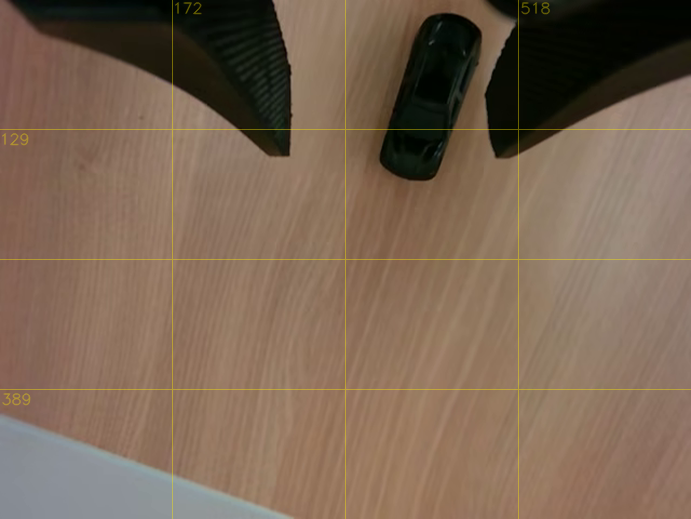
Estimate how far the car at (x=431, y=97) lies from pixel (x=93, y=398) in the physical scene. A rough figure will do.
248 mm
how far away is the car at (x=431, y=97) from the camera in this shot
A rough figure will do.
175 mm
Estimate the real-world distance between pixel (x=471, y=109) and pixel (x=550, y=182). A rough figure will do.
50 mm
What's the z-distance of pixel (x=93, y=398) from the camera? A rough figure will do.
245 mm
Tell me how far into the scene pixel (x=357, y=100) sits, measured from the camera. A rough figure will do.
197 mm
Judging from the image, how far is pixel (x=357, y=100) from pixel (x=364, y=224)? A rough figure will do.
59 mm
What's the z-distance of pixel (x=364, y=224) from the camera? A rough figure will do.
207 mm
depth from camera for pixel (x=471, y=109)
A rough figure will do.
191 mm
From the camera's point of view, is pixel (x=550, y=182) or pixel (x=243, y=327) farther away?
pixel (x=243, y=327)
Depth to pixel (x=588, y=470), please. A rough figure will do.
214 mm
